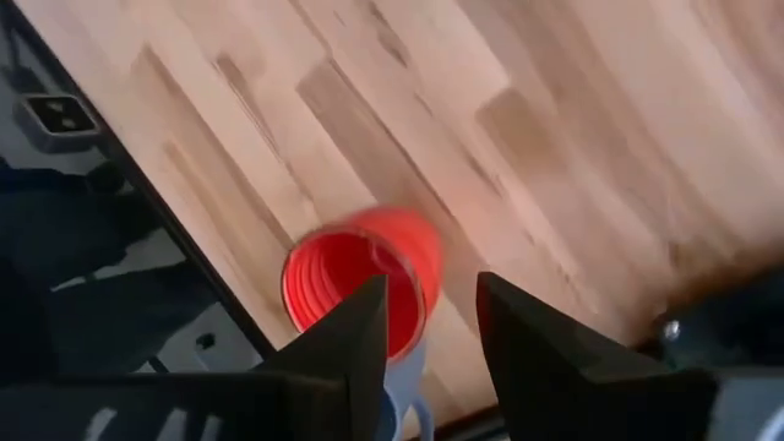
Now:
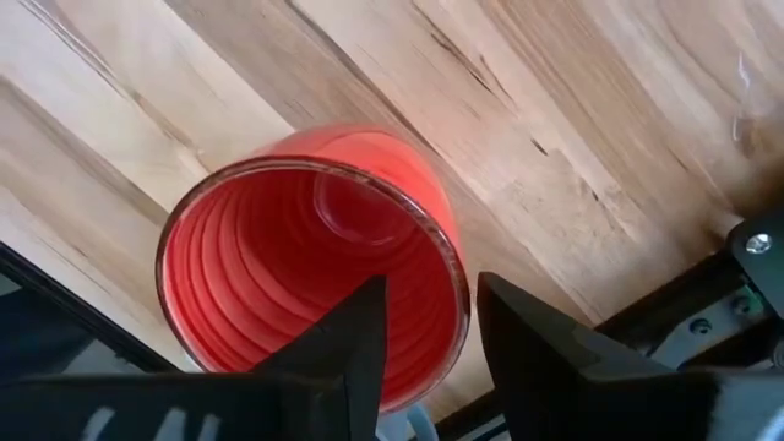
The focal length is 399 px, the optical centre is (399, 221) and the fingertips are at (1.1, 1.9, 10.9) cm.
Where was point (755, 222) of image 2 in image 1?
[674, 312]
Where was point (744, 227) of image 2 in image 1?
[666, 315]
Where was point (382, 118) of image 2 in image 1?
[429, 203]
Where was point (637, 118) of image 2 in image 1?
[598, 229]
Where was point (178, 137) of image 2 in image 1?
[307, 194]
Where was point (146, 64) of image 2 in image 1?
[299, 149]
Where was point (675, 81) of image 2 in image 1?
[625, 210]
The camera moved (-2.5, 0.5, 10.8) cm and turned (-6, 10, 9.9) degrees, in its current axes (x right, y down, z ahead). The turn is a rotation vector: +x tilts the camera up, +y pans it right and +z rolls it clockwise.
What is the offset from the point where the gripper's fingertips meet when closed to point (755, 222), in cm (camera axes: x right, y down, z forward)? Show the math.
In image 1: (674, 312)
Lens distortion: small
With the camera's turn undone = (674, 312) rotated by (6, -10, -9.9) degrees = (586, 225)
Disparity in x = 586 - 755 = -169 px
Pixels from centre = 586 - 399 = 187 px
Depth = (focal length · move right - pixels from centre · move ahead) / disparity = (399 · (-2.5) - 187 · 10.8) / (-169) = (-997.5 - 2019.6) / (-169) = -3017.1 / (-169) = 17.9 cm
Right of the camera ≈ 16.2 cm
Down from the camera ≈ 0.0 cm
Offset = (right, down, depth) - fingertips = (16.2, 0.0, 17.9) - (1.1, 1.9, 10.9) = (15.1, -1.9, 7.0) cm
Between the fingers? no
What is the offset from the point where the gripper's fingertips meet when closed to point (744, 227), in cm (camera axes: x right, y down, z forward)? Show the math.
In image 1: (666, 315)
Lens distortion: small
With the camera's turn undone = (666, 315) rotated by (6, -10, -9.9) degrees = (580, 229)
Disparity in x = 580 - 744 = -164 px
Pixels from centre = 580 - 399 = 181 px
Depth = (focal length · move right - pixels from centre · move ahead) / disparity = (399 · (-2.5) - 181 · 10.8) / (-164) = (-997.5 - 1954.8) / (-164) = -2952.3 / (-164) = 18.0 cm
Right of the camera ≈ 15.8 cm
Down from the camera ≈ 0.3 cm
Offset = (right, down, depth) - fingertips = (15.8, 0.3, 18.0) - (1.1, 1.9, 10.9) = (14.7, -1.6, 7.1) cm
Between the fingers? no
